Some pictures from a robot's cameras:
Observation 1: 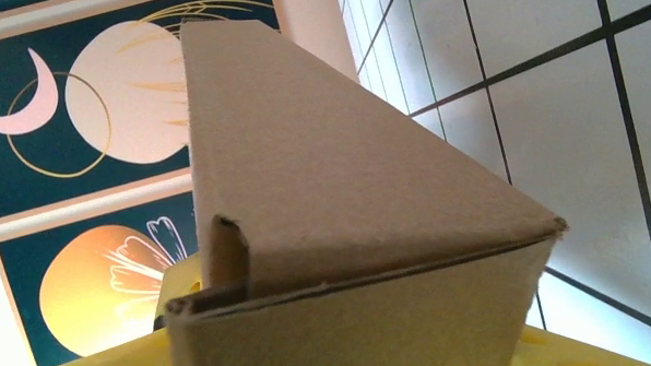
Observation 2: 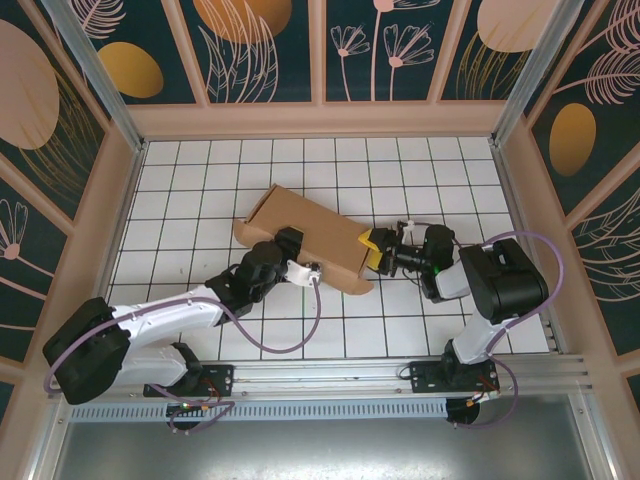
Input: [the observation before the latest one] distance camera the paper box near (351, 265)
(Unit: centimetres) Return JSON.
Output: {"value_cm": 5.2}
